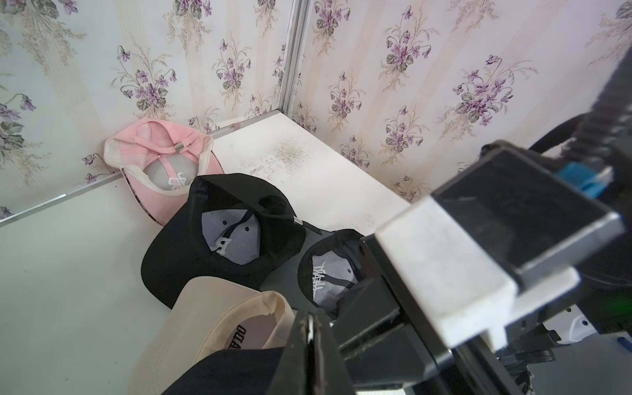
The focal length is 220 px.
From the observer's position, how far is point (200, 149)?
531mm

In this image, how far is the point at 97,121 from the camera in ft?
1.40

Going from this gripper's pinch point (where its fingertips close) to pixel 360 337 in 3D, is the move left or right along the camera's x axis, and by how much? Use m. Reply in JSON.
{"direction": "right", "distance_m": 0.025}

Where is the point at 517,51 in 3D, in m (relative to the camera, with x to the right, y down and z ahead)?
(0.431, -0.283, 0.464)

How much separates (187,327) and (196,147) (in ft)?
1.22

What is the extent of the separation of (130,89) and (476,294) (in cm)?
60.8

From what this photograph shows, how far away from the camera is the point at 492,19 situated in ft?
1.52

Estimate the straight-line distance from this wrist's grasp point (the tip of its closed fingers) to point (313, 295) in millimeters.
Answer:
332

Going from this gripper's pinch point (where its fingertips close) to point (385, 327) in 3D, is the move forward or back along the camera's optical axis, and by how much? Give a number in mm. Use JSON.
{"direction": "forward", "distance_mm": 23}

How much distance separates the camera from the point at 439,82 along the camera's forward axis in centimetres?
56.3

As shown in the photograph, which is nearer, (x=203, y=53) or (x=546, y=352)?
(x=546, y=352)

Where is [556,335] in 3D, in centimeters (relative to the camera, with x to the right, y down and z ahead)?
(34.8, 18.7, 31.5)

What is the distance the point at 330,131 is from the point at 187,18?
1.629 ft

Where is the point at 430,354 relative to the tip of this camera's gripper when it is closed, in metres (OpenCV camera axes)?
(0.055, 0.019, 0.007)

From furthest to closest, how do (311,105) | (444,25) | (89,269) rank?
1. (311,105)
2. (444,25)
3. (89,269)

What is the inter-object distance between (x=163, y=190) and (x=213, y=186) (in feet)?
0.49

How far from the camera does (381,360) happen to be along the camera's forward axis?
0.351 ft

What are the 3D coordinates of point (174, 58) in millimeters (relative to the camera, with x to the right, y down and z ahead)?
(-300, -278, 482)

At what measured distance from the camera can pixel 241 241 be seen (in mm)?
432

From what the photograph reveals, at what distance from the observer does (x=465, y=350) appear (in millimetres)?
105

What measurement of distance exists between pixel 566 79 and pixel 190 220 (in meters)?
0.76

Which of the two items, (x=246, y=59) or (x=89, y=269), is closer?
(x=89, y=269)

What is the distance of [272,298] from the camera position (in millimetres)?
306

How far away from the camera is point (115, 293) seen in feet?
1.12

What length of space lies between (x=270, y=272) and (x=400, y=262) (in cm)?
35.5

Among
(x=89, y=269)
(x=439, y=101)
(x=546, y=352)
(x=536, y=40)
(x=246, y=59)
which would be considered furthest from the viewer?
(x=246, y=59)

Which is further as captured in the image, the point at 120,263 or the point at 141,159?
the point at 141,159
